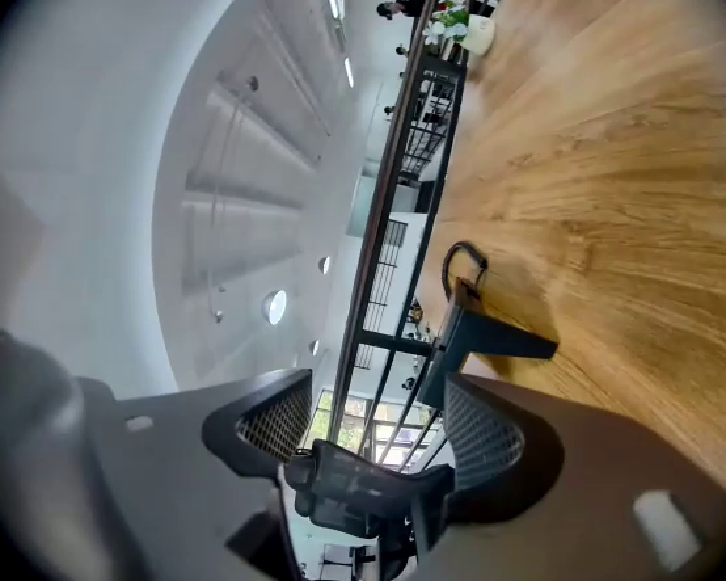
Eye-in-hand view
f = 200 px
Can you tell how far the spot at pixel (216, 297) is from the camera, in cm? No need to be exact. 311
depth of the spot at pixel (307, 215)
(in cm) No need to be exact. 607
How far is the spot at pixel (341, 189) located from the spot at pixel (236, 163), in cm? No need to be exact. 355
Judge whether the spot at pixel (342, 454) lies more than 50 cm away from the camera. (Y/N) Y.
